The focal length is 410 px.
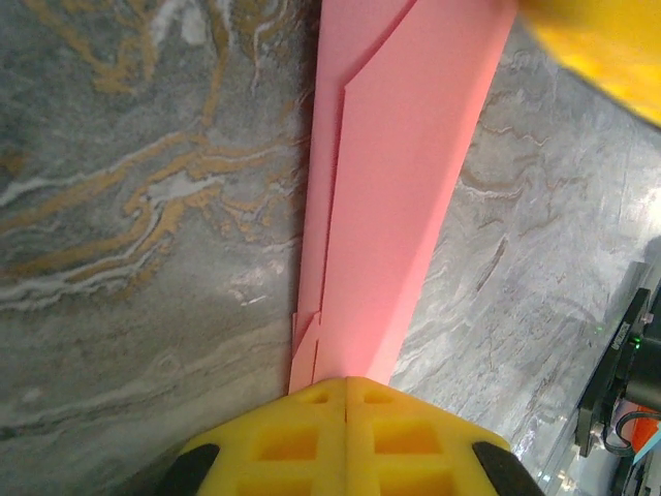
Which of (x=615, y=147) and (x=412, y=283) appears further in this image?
(x=615, y=147)

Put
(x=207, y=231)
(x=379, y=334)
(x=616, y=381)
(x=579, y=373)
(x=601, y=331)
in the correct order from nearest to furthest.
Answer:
1. (x=207, y=231)
2. (x=379, y=334)
3. (x=579, y=373)
4. (x=601, y=331)
5. (x=616, y=381)

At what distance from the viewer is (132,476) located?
6.2cm

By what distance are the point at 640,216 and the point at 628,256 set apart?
0.120 feet

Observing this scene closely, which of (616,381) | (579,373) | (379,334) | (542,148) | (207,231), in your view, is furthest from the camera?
(616,381)

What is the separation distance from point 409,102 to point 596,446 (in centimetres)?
49.2

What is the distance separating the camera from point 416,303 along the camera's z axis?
10.7 cm

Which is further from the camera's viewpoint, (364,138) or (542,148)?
(542,148)

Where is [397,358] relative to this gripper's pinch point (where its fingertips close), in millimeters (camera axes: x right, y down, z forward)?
(15, -6, 14)

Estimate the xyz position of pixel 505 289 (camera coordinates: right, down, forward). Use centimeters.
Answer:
(6.6, 1.6, 15.6)

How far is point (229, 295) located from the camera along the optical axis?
0.068 meters

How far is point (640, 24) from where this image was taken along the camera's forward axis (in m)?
0.064

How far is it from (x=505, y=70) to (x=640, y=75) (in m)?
0.050

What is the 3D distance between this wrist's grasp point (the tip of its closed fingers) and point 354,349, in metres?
0.013

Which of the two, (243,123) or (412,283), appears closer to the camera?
(243,123)

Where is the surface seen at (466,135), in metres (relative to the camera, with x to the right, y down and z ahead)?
(0.033, -0.028, 0.102)

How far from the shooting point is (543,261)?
183mm

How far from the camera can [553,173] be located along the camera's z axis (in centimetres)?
16.8

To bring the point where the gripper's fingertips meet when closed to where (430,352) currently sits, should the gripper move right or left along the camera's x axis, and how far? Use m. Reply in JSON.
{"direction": "right", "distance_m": 0.028}

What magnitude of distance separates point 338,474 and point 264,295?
0.032 meters

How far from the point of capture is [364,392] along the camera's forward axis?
0.083 meters

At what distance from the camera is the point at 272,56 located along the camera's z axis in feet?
0.211

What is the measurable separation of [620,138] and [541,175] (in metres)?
0.123

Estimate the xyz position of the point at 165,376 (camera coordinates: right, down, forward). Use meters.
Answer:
(-0.026, 0.020, 0.063)

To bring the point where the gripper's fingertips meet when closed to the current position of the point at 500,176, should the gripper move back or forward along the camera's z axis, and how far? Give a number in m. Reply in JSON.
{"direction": "forward", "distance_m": 0.040}

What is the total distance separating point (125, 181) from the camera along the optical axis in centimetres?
5.3

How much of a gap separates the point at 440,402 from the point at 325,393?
0.226 feet
